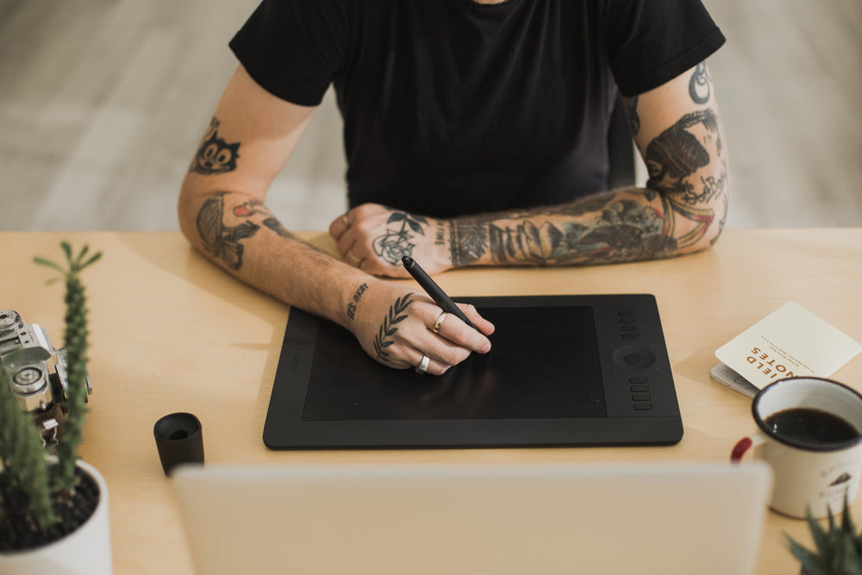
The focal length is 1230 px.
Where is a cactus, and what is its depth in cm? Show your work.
Position in the image: (73, 362)
Edges: (68, 243), (70, 491)
Span in the image = sqrt((70 - 68)**2 + (491 - 243)**2) = 248 px
Real span ~ 17.4 cm
Depth = focal length * real span / span in the image = 1230 * 17.4 / 248 = 86.3 cm
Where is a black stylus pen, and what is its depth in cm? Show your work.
Position in the image: (434, 290)
Edges: (402, 258), (476, 330)
Span in the image = sqrt((476 - 402)**2 + (330 - 258)**2) = 103 px
Real span ~ 9.7 cm
Depth = focal length * real span / span in the image = 1230 * 9.7 / 103 = 115.8 cm
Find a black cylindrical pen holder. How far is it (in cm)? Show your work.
Position in the image: (178, 440)
Edges: (169, 475), (179, 413)
Span in the image = sqrt((179 - 169)**2 + (475 - 413)**2) = 63 px
Real span ~ 5.4 cm
Depth = focal length * real span / span in the image = 1230 * 5.4 / 63 = 105.4 cm
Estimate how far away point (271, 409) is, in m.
1.10
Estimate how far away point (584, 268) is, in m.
1.30
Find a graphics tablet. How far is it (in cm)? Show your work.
Position in the image: (488, 391)
Edges: (271, 398), (667, 367)
Span in the image = sqrt((667 - 271)**2 + (398 - 367)**2) = 397 px
Real span ~ 36.1 cm
Depth = focal length * real span / span in the image = 1230 * 36.1 / 397 = 111.8 cm
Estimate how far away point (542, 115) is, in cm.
143.6
